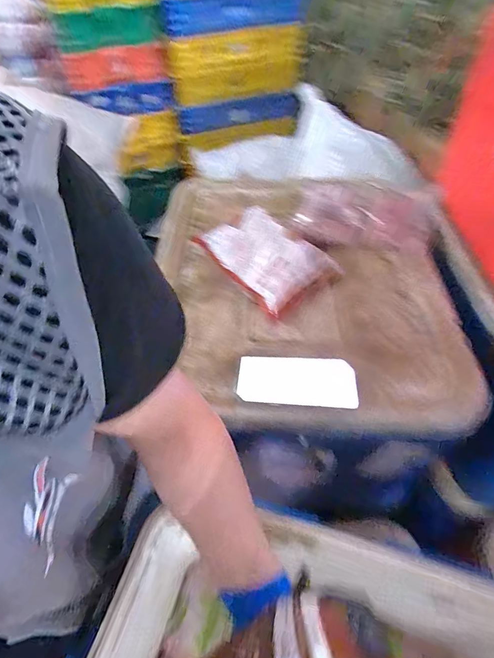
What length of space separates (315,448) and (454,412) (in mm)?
201

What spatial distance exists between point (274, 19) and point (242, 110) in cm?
36.3

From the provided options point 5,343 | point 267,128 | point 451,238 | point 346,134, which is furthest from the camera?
point 267,128

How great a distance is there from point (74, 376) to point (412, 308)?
662mm

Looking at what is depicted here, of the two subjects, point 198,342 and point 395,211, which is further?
point 395,211

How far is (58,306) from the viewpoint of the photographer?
0.125 meters

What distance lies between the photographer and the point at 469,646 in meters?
0.447

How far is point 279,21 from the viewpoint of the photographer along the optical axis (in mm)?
1586

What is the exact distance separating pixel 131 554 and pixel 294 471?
29.4cm

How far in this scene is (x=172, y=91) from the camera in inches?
70.84

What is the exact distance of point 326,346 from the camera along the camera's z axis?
0.639 metres

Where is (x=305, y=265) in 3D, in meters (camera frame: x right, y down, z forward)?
(0.098, -0.107, 0.666)

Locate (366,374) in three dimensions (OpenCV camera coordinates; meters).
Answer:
(0.182, 0.071, 0.607)

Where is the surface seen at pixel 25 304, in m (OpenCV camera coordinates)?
(-0.070, -0.008, 0.121)

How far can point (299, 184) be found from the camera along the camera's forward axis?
92.0 cm

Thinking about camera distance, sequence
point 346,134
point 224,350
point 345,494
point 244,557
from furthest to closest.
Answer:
1. point 346,134
2. point 345,494
3. point 224,350
4. point 244,557

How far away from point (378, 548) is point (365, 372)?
24.7cm

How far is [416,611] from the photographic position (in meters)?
0.446

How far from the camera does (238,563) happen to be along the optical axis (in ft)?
1.277

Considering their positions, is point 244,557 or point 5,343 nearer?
point 5,343

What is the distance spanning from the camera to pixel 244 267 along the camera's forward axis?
26.77 inches

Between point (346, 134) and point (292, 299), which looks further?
point (346, 134)

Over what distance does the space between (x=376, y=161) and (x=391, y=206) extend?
0.763 m
